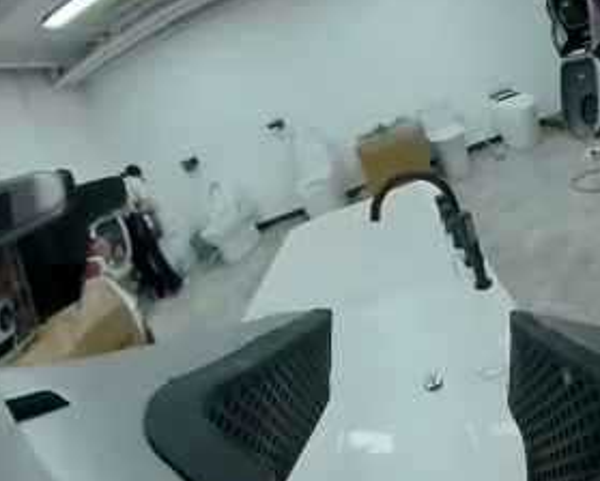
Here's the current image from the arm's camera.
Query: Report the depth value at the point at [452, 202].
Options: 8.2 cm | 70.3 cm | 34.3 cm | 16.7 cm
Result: 70.3 cm
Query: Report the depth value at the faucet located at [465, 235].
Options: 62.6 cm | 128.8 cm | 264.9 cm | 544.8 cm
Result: 62.6 cm
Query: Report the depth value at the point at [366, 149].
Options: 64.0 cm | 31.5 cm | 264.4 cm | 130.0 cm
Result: 264.4 cm
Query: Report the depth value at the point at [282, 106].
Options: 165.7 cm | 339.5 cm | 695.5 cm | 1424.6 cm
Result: 339.5 cm
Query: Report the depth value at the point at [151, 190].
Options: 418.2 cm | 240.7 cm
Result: 418.2 cm
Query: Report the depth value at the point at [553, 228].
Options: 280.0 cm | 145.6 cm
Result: 145.6 cm
